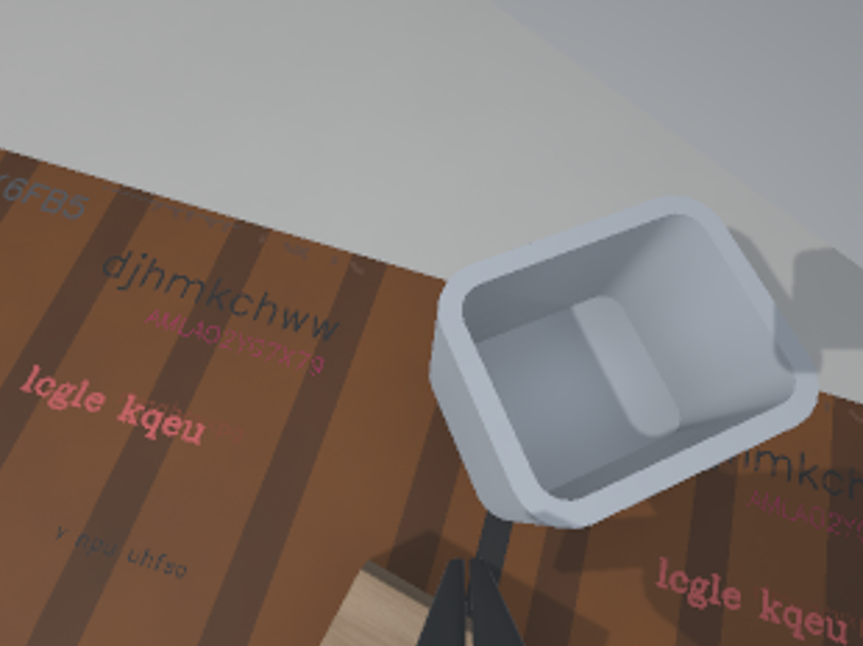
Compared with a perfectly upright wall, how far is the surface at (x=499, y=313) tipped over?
Roughly 0 deg.

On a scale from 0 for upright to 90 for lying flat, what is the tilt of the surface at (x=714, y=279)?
Roughly 0 deg.

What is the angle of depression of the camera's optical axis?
Roughly 70 deg.

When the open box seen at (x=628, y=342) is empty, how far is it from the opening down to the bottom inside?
Roughly 7.1 centimetres.

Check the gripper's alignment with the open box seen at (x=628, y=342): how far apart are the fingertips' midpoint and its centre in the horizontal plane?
Roughly 8.0 centimetres.

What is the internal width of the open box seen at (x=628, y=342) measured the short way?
Roughly 6.9 centimetres.

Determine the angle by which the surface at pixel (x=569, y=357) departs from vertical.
Roughly 90 deg.

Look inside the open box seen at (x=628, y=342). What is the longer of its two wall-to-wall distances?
Roughly 8.8 centimetres.

